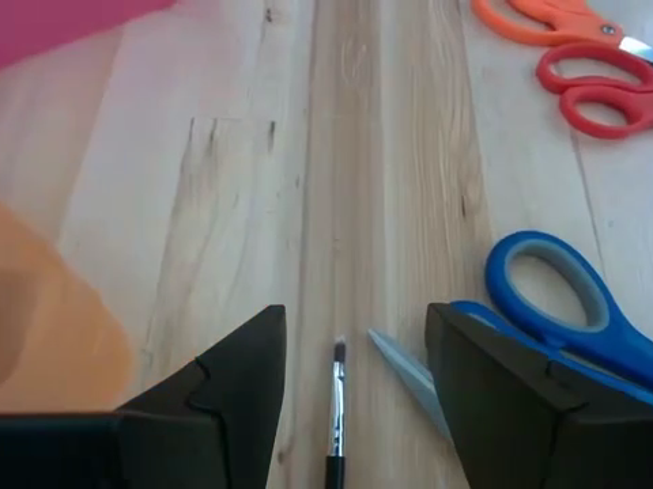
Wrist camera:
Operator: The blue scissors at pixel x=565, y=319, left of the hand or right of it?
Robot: From what I can see, right.
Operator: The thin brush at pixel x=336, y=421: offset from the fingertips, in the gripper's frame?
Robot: The gripper should go 0.5 centimetres left, 5.0 centimetres down and 2.3 centimetres forward.
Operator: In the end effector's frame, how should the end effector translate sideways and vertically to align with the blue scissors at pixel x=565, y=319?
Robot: It's 8.1 centimetres right and 2.6 centimetres down.
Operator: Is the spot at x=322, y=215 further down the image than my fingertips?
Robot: No.
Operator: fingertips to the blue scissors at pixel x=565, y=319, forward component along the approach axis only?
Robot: About 5.0 centimetres along the axis.
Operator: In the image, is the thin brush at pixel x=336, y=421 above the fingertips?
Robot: No.
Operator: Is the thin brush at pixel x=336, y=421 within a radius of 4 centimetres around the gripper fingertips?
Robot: no
